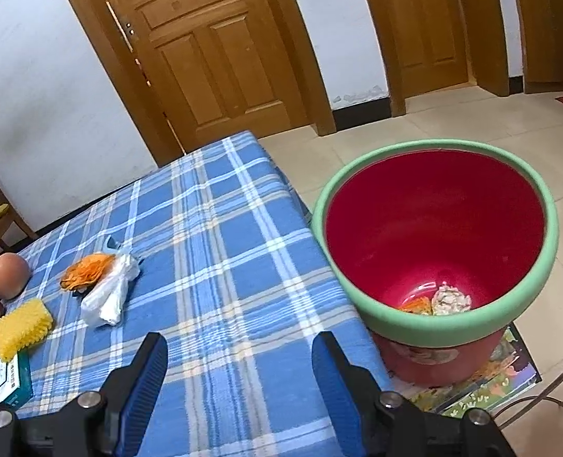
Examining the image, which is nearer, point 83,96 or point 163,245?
point 163,245

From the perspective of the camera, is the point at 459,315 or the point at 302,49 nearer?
the point at 459,315

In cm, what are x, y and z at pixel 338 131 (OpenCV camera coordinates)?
(32.3, -53.4, 168.1)

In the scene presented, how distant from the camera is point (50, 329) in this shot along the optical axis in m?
0.26

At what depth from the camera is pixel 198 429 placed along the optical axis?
0.512ft

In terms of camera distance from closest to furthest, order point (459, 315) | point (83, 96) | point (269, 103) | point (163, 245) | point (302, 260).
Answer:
point (459, 315) < point (302, 260) < point (163, 245) < point (83, 96) < point (269, 103)

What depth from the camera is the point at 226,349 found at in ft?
0.65

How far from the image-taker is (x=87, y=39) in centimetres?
113.7

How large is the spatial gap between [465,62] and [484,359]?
7.486 feet

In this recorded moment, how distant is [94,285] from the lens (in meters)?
0.26

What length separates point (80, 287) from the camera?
0.26m

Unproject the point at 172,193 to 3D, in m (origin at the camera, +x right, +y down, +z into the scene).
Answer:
(-0.139, -0.047, 0.393)

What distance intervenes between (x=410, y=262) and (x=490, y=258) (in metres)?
0.13

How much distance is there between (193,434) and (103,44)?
5.436ft

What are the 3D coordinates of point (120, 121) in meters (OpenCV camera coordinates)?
(-0.817, -0.582, 1.448)

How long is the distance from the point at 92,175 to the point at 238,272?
1734 mm

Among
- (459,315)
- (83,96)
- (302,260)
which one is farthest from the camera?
(83,96)

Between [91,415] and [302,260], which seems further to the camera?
[302,260]

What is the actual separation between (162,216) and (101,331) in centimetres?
15.8

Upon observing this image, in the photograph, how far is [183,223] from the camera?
328 millimetres

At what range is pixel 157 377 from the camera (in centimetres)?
9.6

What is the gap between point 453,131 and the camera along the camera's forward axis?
1.41 metres

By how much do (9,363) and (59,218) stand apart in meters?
1.88
